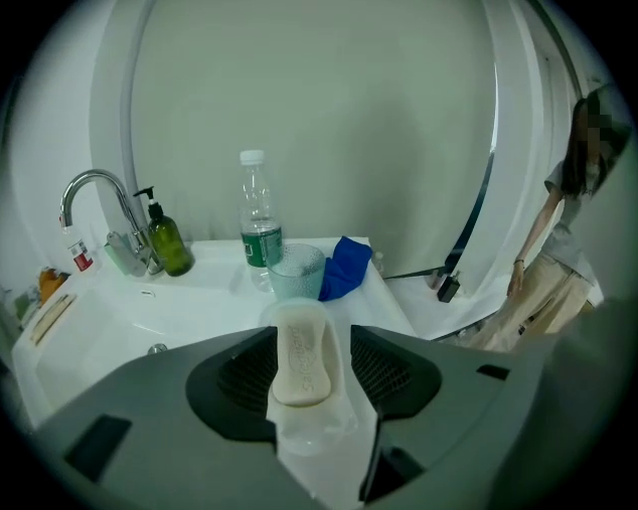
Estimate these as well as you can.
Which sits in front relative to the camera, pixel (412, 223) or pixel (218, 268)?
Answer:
pixel (218, 268)
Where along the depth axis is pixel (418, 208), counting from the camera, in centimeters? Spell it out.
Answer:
fifty-six centimetres
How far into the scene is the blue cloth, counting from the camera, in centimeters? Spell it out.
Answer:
thirty centimetres
